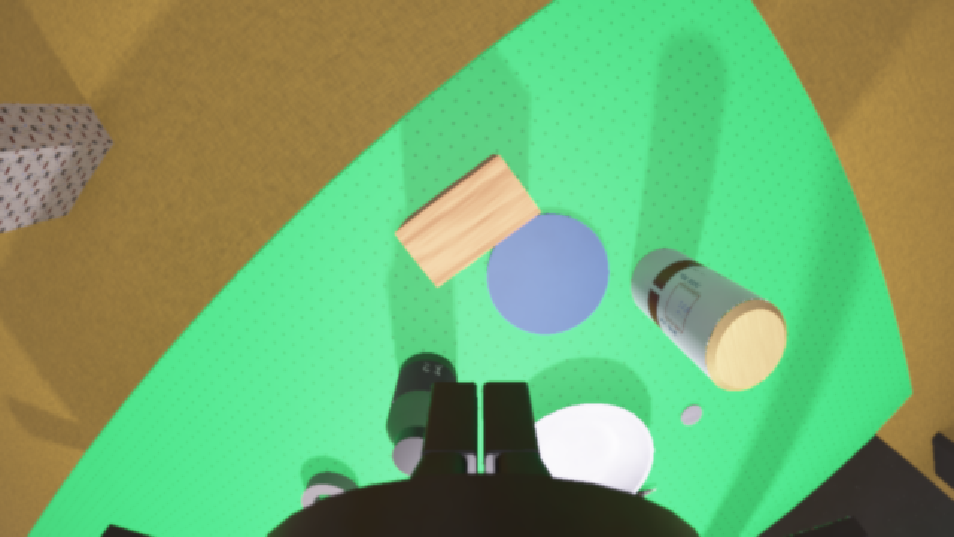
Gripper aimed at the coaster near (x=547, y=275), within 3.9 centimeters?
No
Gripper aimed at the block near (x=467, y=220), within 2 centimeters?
Yes
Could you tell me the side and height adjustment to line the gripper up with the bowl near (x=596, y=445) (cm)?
Right 10.1 centimeters, then down 19.7 centimeters
